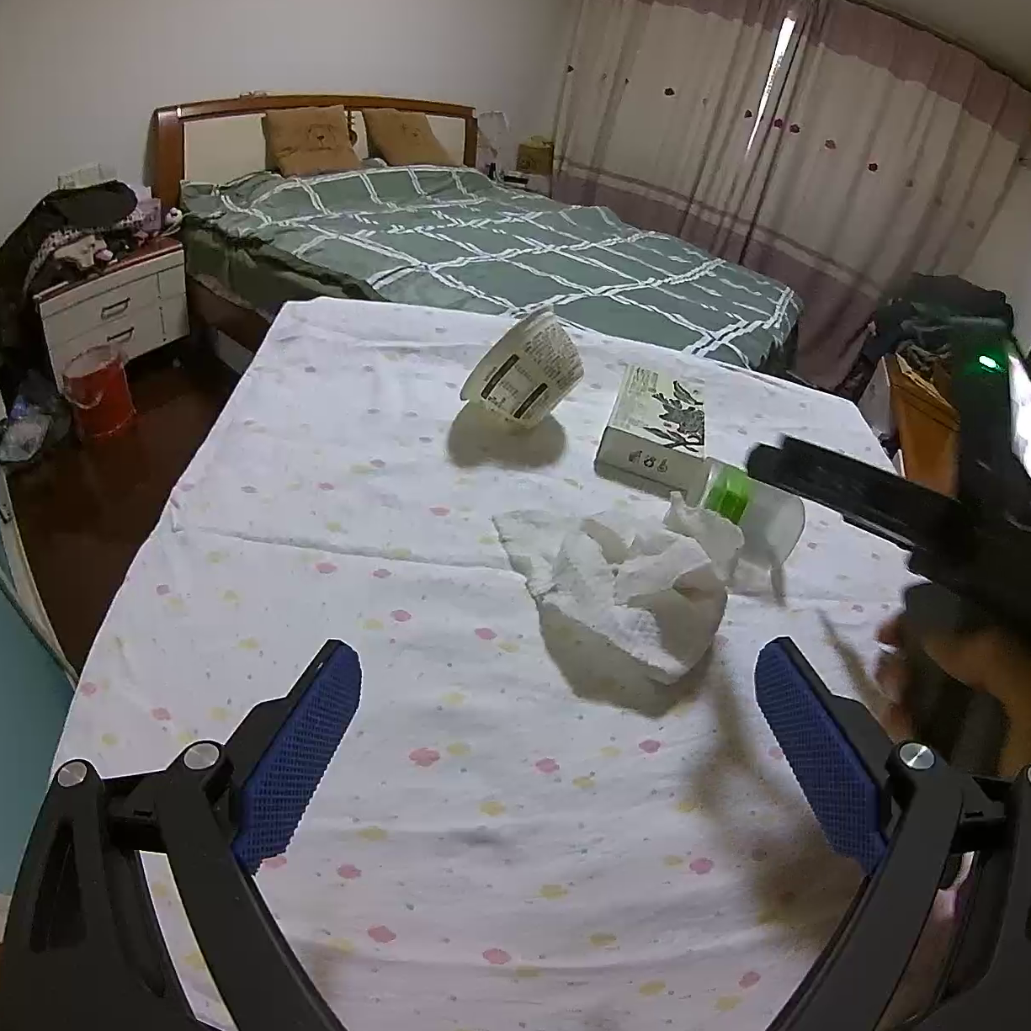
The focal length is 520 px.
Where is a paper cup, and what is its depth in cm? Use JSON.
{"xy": [523, 372], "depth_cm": 32.6}
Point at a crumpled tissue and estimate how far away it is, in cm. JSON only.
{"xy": [624, 587], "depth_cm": 24.9}
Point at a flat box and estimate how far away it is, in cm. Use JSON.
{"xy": [654, 422], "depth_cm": 36.6}
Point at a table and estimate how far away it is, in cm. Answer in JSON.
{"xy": [321, 494], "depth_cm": 28.1}
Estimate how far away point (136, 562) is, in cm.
21.2
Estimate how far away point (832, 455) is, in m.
0.182
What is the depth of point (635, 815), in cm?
18.4
